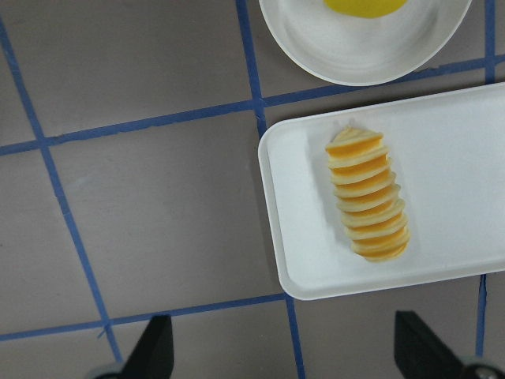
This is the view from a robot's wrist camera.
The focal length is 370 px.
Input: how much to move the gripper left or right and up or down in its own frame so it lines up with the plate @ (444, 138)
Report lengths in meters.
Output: 0.194 meters right and 0.086 meters up.
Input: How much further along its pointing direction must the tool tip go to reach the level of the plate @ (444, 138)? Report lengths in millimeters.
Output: 249 millimeters.
